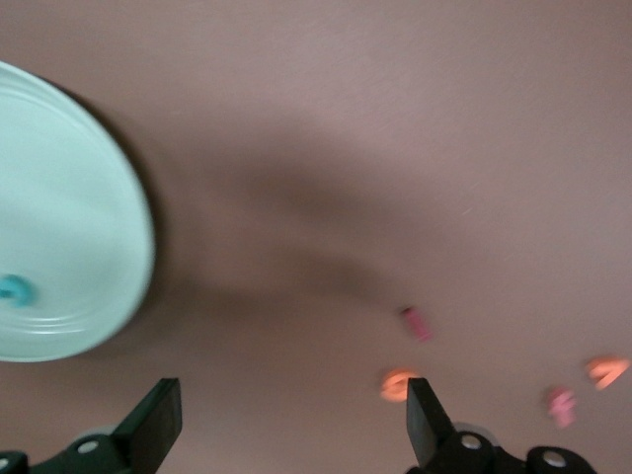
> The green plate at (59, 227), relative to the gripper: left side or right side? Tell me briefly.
From what I can see, left.
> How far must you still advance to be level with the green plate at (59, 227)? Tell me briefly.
Looks like 4 inches.
